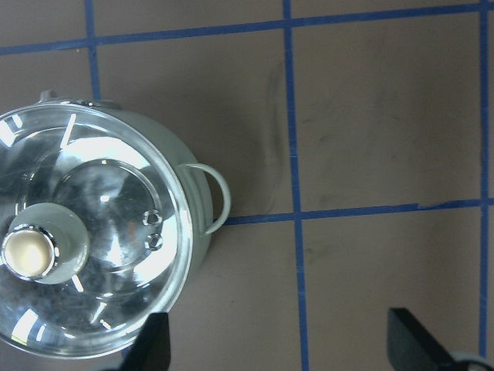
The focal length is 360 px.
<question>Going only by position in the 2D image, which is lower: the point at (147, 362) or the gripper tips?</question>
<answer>The point at (147, 362).</answer>
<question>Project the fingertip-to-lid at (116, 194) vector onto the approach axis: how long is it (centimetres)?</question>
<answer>About 23.6 cm.</answer>
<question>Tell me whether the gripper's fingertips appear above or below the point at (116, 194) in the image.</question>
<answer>Below.</answer>
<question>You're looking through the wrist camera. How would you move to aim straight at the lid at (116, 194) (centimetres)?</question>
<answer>Left 15.7 cm / up 2.7 cm.</answer>
